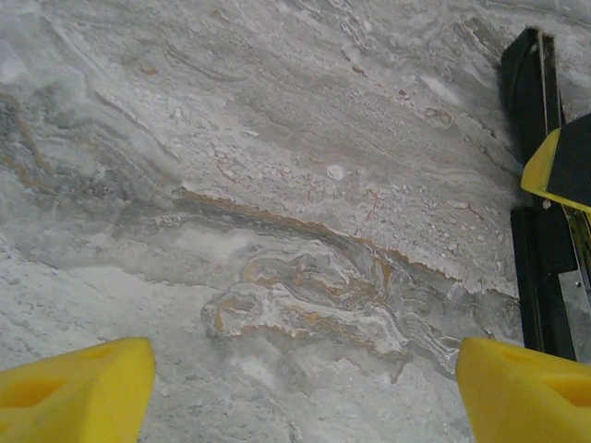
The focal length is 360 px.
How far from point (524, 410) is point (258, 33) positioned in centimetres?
24.0

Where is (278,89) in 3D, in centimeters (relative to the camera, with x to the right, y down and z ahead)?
(-1.3, -8.1, 22.3)

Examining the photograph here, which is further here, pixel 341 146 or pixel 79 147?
pixel 341 146

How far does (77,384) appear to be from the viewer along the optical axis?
66 mm

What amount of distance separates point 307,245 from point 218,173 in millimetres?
61

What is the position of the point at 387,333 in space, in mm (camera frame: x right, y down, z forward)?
(45, 58, 187)

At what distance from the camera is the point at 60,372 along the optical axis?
7.1cm

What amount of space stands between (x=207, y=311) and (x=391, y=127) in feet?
0.53

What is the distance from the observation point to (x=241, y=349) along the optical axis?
0.17 meters

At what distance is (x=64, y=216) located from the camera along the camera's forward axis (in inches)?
6.57

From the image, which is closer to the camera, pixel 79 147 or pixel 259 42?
pixel 79 147

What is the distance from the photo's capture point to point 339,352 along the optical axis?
0.584 feet

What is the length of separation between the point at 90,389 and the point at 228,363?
10.2cm

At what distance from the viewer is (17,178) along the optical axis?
6.57 inches

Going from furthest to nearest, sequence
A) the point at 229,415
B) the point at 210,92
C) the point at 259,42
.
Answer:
1. the point at 259,42
2. the point at 210,92
3. the point at 229,415

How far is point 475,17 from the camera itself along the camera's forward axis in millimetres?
301

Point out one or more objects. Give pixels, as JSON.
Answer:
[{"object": "stapler", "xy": [534, 194]}]

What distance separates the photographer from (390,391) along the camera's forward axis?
0.18 m
